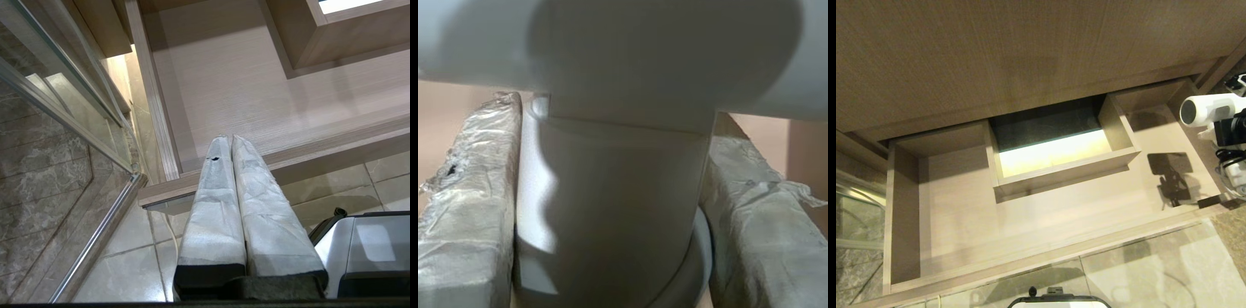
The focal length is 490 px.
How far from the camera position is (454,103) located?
1.014 feet

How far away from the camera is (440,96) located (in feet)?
1.007

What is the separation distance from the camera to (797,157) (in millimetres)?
347

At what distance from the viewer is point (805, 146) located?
0.339 m
